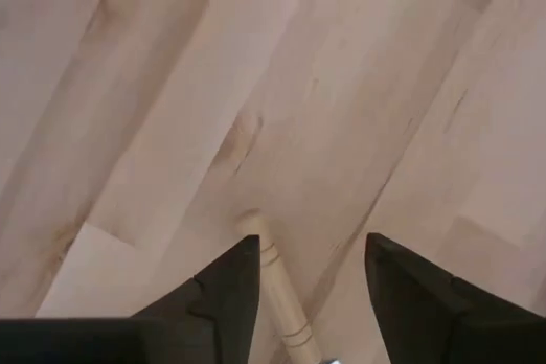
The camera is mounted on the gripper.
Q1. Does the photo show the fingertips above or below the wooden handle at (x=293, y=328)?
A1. In the photo, the fingertips are above the wooden handle at (x=293, y=328).

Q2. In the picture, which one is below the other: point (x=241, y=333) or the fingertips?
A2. Point (x=241, y=333) appears below the fingertips in the picture.

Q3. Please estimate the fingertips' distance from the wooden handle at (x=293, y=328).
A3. The wooden handle at (x=293, y=328) sits 9.6 cm from the gripper's fingertips.

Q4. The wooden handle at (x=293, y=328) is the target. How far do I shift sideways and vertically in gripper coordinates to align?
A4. To line the gripper up with the wooden handle at (x=293, y=328) in its own frame, it should move 0.5 cm to the left and 8.1 cm down.

